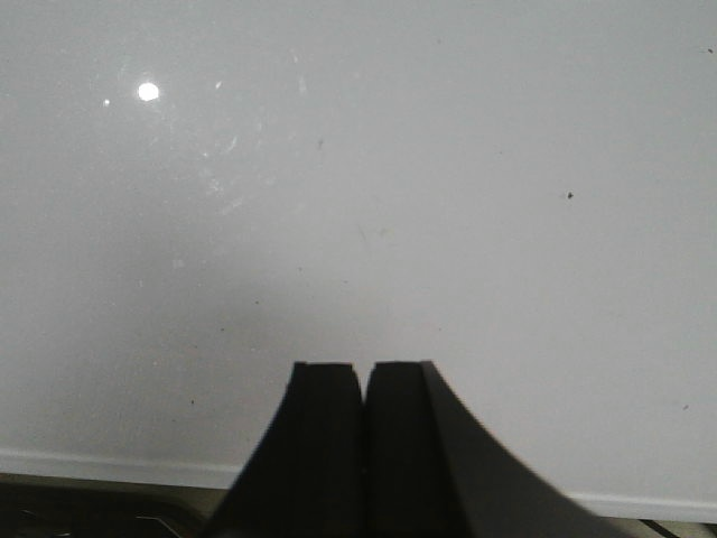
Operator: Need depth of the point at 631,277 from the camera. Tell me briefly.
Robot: About 32.0 centimeters from the camera.
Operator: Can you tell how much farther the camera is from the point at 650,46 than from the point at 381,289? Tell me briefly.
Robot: 7.6 centimeters farther.
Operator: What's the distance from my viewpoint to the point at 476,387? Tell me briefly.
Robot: Depth: 28.8 centimeters.
